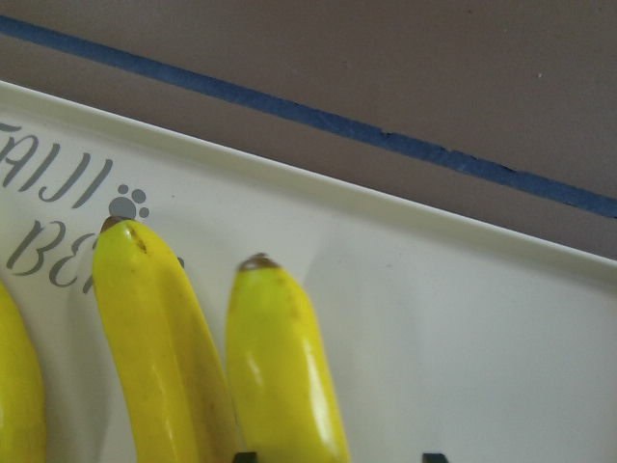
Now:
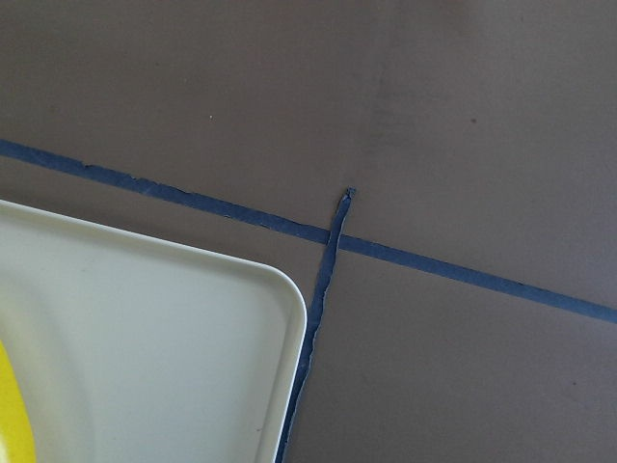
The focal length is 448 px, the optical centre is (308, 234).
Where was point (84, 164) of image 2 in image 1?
[384, 132]
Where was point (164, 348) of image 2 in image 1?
[495, 378]
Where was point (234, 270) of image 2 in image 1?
[589, 276]
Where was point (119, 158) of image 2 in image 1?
[426, 126]
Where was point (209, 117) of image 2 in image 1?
[538, 76]
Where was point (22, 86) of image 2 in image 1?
[311, 39]
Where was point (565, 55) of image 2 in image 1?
out of view
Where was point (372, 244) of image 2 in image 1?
out of view
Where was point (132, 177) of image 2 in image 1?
[444, 149]
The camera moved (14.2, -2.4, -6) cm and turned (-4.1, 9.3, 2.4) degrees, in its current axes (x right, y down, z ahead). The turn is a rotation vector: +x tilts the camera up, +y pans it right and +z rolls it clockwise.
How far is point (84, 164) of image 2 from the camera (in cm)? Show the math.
Match in image 1: (384, 132)
Lens distortion: small
Without the rotation = (384, 132) rotated by (4.1, -9.3, -2.4) degrees = (306, 98)
Shift in x = 306 - 84 = 222 px
Pixels from centre = 306 - 308 = -2 px
Depth = (focal length * move right - pixels from centre * move ahead) / shift = (448 * 14.2 - (-2) * (-6)) / 222 = (6361.6 - 12) / 222 = 6349.6 / 222 = 28.6 cm
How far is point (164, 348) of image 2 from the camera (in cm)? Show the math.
Match in image 1: (495, 378)
Lens distortion: small
Without the rotation = (495, 378) rotated by (4.1, -9.3, -2.4) degrees = (416, 331)
Shift in x = 416 - 164 = 252 px
Pixels from centre = 416 - 308 = 108 px
Depth = (focal length * move right - pixels from centre * move ahead) / shift = (448 * 14.2 - 108 * (-6)) / 252 = (6361.6 - (-648)) / 252 = 7009.6 / 252 = 27.8 cm
